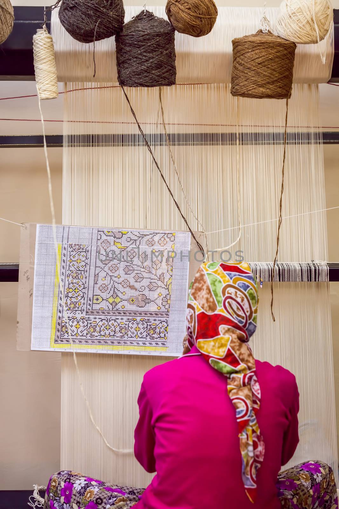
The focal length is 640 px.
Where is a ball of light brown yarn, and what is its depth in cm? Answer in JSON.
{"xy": [262, 66], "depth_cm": 142.4}
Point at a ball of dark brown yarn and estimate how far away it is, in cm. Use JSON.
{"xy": [146, 52], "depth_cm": 141.4}
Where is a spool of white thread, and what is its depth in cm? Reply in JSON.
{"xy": [44, 65], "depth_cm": 143.2}
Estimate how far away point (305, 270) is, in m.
1.548
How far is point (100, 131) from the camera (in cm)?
156.2
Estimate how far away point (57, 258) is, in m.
1.547
